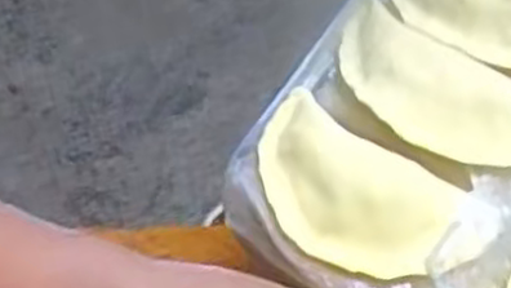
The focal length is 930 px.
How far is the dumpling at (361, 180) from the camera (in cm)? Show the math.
Edges: (266, 123), (476, 258)
True span ~ 10.5 cm
Span in pixels = sqrt((476 - 266)**2 + (258 - 123)**2) = 250 px
Depth = focal length * true span / span in pixels = 930 * 10.5 / 250 = 39.1 cm
